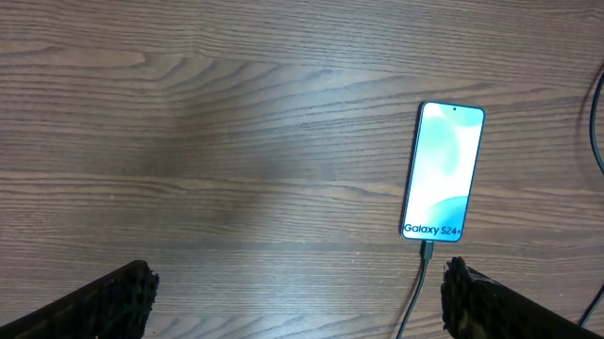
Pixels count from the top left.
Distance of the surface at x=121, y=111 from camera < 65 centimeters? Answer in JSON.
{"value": true}
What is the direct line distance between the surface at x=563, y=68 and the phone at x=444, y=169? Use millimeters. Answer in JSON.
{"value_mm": 187}
